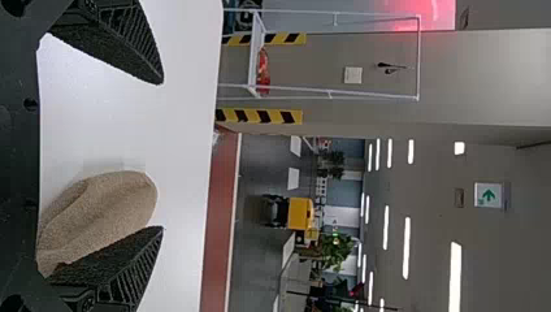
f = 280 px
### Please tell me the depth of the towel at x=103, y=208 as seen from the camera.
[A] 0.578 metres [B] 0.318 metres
B

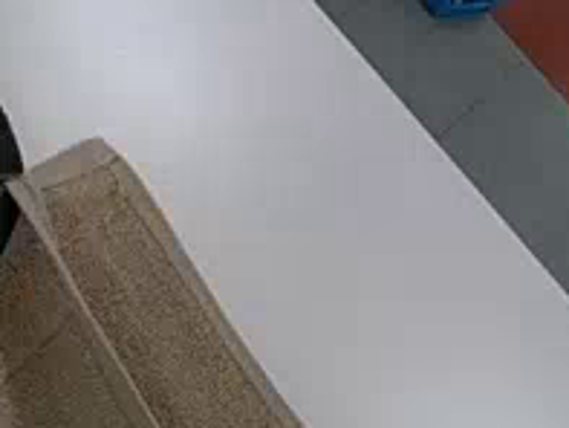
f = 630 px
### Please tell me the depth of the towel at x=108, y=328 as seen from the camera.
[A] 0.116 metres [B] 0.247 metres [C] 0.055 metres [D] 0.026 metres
B

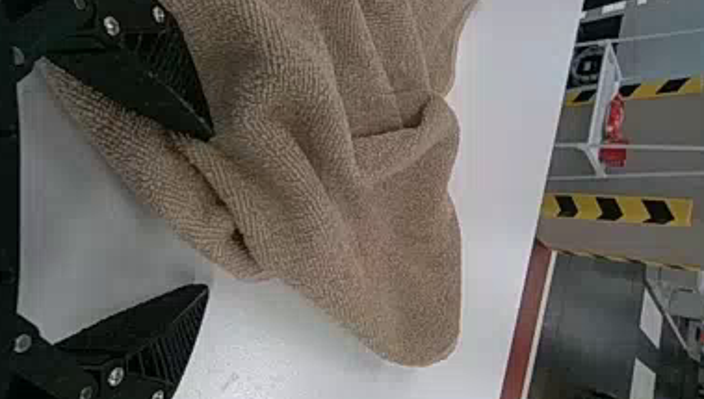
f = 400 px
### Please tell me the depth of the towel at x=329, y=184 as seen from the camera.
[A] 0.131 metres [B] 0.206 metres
B

